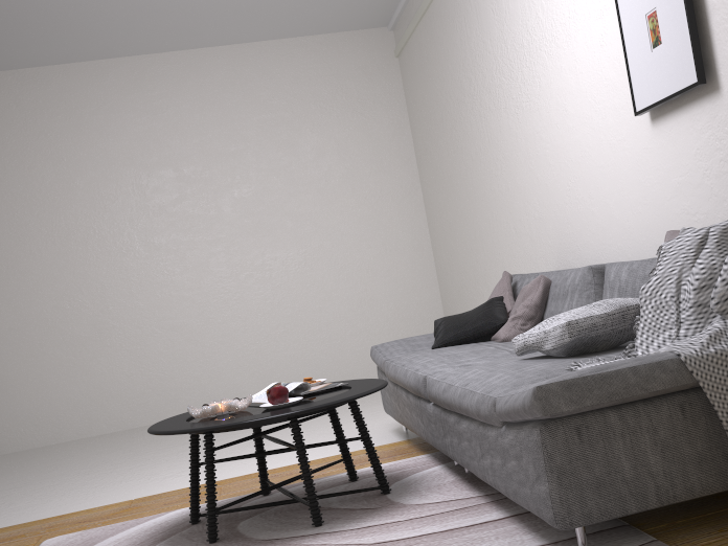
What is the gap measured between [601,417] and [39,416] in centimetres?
677

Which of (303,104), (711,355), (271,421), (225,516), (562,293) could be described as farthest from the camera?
(303,104)

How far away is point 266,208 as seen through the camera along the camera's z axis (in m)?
8.51

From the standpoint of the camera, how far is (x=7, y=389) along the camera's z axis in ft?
26.8

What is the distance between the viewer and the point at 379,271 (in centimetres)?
862

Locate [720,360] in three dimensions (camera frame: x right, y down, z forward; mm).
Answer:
(943, 231, 2379)

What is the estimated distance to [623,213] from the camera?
4.33 m

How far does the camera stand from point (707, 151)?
348 cm

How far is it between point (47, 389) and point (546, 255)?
4.78 metres

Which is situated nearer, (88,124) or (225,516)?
(225,516)

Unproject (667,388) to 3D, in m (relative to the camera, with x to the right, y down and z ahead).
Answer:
(0.80, 0.30, 2.37)

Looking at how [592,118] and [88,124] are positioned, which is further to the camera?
[88,124]

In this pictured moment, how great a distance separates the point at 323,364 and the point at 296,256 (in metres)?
1.01

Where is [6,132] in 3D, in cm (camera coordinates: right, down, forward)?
(-303, -119, 826)

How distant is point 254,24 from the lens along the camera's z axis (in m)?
8.05

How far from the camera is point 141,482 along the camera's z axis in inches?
205

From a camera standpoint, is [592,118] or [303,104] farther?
[303,104]

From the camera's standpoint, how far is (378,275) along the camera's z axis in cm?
862

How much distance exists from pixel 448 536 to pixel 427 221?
5983 millimetres

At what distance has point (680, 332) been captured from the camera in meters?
2.73

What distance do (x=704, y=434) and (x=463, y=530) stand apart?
85 cm

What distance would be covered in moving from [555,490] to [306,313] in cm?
624

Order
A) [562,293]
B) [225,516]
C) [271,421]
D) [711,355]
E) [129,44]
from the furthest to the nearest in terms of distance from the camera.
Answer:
[129,44]
[562,293]
[225,516]
[271,421]
[711,355]
